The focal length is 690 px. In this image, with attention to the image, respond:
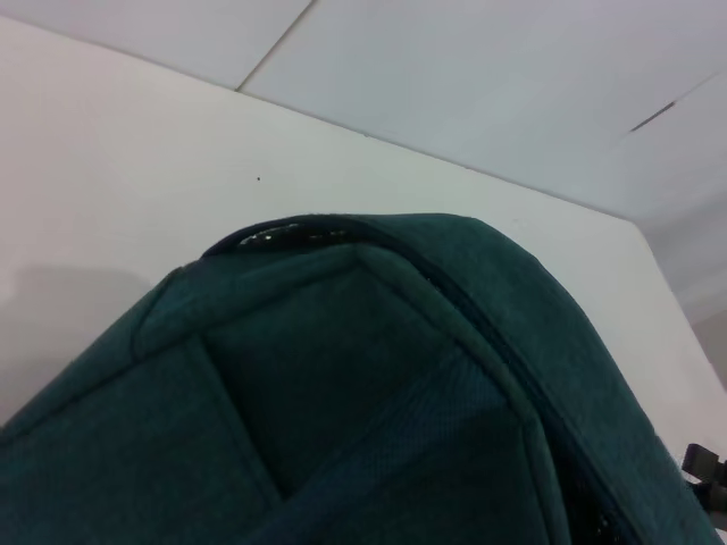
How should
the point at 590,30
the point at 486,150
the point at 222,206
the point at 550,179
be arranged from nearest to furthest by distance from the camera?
1. the point at 222,206
2. the point at 590,30
3. the point at 486,150
4. the point at 550,179

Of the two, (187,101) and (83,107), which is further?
(187,101)

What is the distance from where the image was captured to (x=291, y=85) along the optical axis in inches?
17.98

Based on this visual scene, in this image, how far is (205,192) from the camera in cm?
39.0

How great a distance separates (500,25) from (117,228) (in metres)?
0.282

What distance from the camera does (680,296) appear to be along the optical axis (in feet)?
4.435

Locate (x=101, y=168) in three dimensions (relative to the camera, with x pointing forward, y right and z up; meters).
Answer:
(0.348, -0.127, 0.054)

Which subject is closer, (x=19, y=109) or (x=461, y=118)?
(x=19, y=109)

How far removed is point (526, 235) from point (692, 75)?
191 mm

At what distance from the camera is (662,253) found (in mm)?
1045

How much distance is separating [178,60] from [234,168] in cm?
7.0

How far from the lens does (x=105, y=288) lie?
31.7cm

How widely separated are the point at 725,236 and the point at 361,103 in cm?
79.5

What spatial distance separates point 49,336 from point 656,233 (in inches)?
33.47

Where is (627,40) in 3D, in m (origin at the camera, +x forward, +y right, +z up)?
(0.515, 0.200, 0.174)

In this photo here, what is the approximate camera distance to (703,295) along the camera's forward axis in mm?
1401

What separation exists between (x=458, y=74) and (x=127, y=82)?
9.01 inches

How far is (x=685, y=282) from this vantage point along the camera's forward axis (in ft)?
4.081

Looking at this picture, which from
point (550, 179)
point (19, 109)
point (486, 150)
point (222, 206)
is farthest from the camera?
point (550, 179)

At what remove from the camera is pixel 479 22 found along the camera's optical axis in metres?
0.450

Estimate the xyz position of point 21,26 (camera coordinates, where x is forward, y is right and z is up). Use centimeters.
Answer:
(35.5, -17.1, 12.7)

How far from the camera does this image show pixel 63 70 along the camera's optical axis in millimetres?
361

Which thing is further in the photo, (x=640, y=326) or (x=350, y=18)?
(x=640, y=326)
